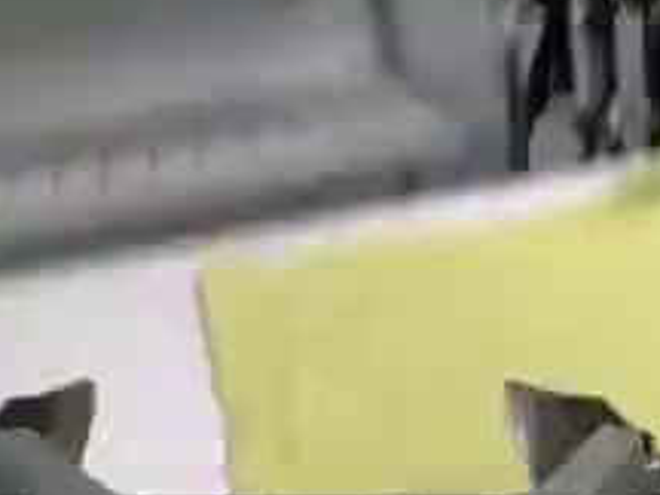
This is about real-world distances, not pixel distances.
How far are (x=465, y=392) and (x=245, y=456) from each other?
0.284 feet

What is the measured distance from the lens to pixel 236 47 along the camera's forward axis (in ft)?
4.101

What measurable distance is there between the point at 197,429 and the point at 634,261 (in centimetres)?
22.4

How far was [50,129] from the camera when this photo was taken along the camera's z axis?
1.080m

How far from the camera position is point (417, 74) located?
120.1 cm

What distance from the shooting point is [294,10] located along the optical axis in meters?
1.245

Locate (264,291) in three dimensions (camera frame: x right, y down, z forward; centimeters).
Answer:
(-3.3, 2.0, 48.6)

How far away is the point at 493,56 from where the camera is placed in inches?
46.22

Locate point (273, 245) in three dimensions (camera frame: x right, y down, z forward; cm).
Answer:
(-3.2, -0.2, 53.8)

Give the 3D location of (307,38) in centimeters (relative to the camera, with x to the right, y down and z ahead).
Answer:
(-3.2, -26.4, 125.6)

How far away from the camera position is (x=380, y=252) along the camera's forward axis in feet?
1.687

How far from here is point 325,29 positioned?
125.6cm

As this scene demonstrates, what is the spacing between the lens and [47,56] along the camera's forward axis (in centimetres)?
122.3

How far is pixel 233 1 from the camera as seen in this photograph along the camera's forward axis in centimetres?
123.4
